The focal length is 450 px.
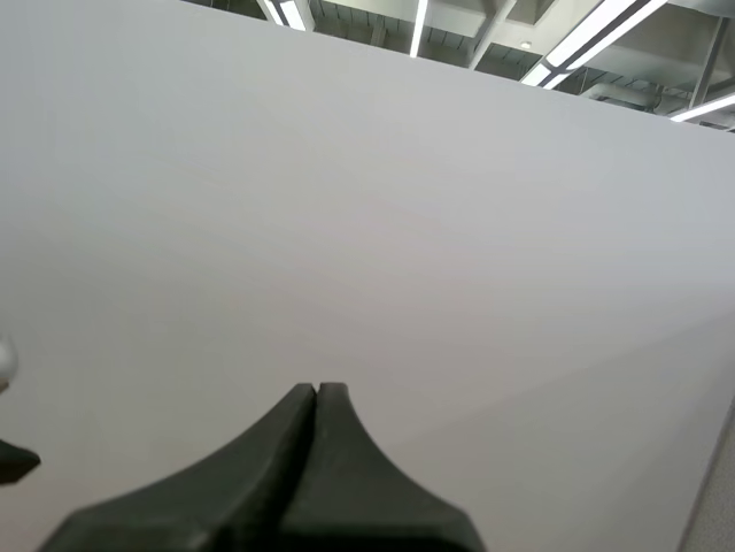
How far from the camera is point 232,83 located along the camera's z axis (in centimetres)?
46.6

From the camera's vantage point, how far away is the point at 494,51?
4.474 metres

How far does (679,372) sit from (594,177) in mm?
240

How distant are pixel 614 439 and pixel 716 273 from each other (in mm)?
216

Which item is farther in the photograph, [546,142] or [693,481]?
[693,481]

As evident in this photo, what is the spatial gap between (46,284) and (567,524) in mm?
673

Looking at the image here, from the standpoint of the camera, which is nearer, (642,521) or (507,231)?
(507,231)

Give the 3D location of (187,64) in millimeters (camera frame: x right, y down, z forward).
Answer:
(-192, -227, 465)

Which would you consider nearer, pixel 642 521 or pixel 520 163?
pixel 520 163

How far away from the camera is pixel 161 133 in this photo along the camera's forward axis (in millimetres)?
476

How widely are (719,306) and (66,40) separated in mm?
759

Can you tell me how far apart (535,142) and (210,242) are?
0.367 m

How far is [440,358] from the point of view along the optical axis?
50.3cm

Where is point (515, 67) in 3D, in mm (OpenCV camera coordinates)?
(1480, -2182, 4521)

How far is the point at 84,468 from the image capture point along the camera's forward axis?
543 millimetres

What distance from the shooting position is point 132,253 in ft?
1.631

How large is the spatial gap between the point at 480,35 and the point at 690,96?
2037 millimetres

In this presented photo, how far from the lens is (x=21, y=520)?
55.9 cm

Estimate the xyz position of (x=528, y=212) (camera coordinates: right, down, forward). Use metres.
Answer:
(0.170, -0.073, 0.477)

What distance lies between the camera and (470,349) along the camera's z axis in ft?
1.641

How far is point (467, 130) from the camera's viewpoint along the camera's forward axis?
0.467 metres
